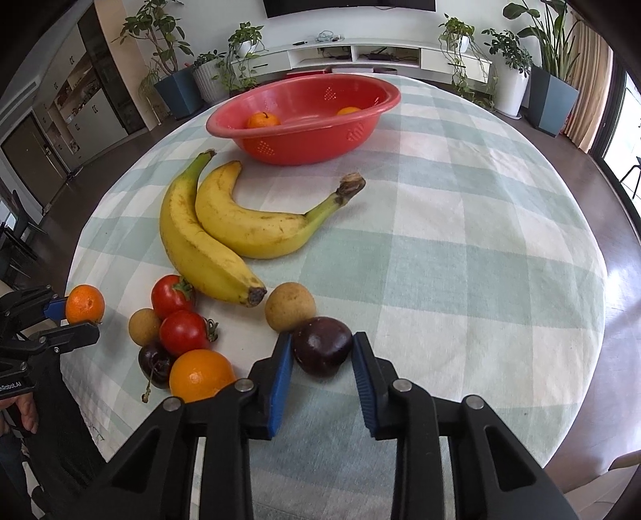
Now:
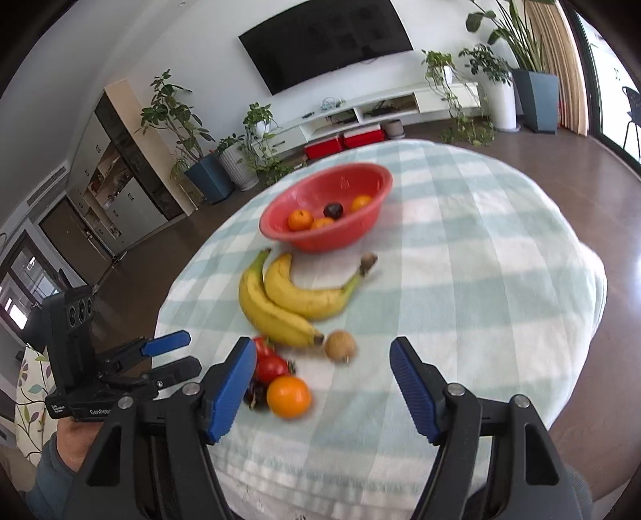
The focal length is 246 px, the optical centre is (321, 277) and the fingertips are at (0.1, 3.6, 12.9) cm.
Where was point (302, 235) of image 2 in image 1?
[258, 133]
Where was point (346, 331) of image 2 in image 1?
[302, 286]
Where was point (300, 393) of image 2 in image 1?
[219, 381]
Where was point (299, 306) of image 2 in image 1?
[234, 234]
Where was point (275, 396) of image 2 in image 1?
[182, 383]
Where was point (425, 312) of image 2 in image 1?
[425, 278]
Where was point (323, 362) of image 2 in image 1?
[261, 330]
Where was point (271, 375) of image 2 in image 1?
[179, 342]
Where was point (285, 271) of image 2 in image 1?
[227, 183]
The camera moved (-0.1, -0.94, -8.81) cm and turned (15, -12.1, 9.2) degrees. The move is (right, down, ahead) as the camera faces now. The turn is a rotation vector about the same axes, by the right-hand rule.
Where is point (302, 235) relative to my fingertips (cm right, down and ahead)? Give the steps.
Match in image 1: (258, 133)
Lens distortion: too large to triangulate
Depth by eye ≈ 26.6 cm
Right of the camera = (x - centre x) × depth / focal length = (302 - 321) × 26.6 / 246 = -2.1 cm
Down from the camera = (y - centre y) × depth / focal length = (235 - 277) × 26.6 / 246 = -4.5 cm
From the fingertips = (right, down, depth) - fingertips = (-2.1, -4.5, 26.6) - (0.1, 3.6, 12.9) = (-2.2, -8.1, 13.7) cm
If I closed now, would that point be between the fingertips? no
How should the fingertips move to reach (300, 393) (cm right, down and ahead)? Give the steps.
Match in image 1: (219, 381)
Lens distortion: noticeable, but triangulation still works here
Corrected for the turn = (219, 381) rotated by (-15, 12.1, -9.2) degrees = (289, 472)
Disparity in y = 472 - 393 = 79 px
Pixels from centre = 472 - 277 = 195 px
Depth = (focal length × move down - pixels from centre × move ahead) / disparity = (246 × (-0.94) - 195 × (-8.81)) / 79 = (-231.24 - (-1717.95)) / 79 = 1486.71 / 79 = 18.8 cm
Right of the camera ≈ -1.7 cm
Down from the camera ≈ 9.6 cm
From the fingertips = (right, down, depth) - fingertips = (-1.7, 9.6, 18.8) - (0.1, 3.6, 12.9) = (-1.8, 6.0, 5.9) cm
If I closed now, would that point be between the fingertips? no
